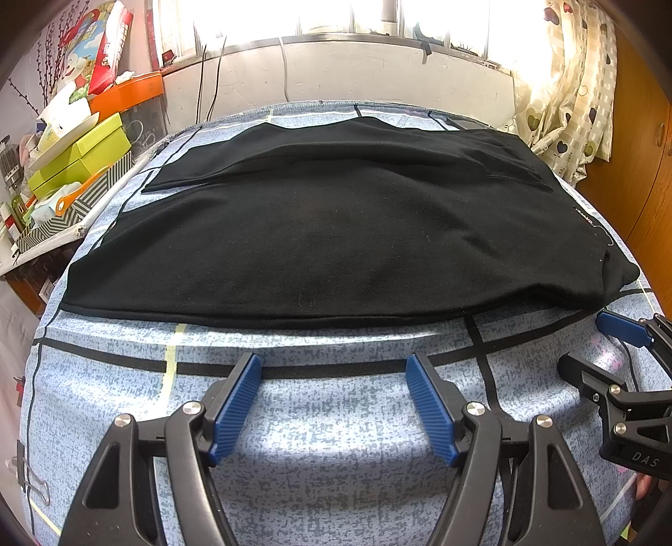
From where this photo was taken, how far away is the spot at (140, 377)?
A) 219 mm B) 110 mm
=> B
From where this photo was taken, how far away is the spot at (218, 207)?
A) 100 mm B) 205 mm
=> B
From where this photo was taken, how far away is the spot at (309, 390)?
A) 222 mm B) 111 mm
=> B
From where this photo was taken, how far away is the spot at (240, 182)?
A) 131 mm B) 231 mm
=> B
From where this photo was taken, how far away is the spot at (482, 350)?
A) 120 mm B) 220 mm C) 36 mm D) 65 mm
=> A
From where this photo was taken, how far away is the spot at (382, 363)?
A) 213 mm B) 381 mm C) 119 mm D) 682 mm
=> C
